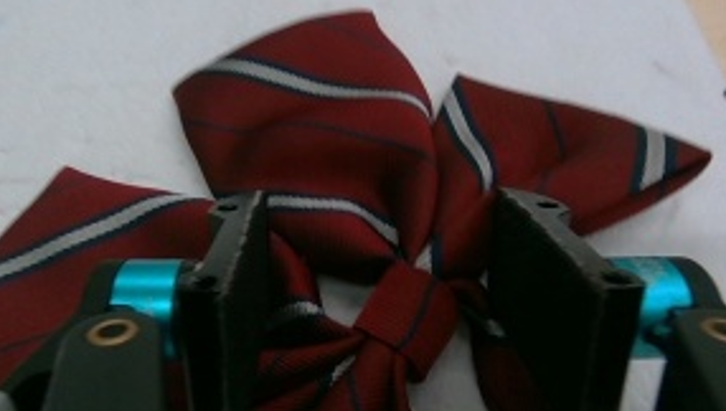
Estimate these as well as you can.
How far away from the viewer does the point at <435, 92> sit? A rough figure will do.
Approx. 6 in.
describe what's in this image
A dark red bow with grey and navy stripes lies on a white surface, with two black gripper fingers with bright blue parts in the foreground.
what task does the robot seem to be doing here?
manipulating a tied bow
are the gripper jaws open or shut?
The jaws are open, with a wide gap between them.
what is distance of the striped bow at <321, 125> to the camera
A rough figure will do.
Approx. 5 in.
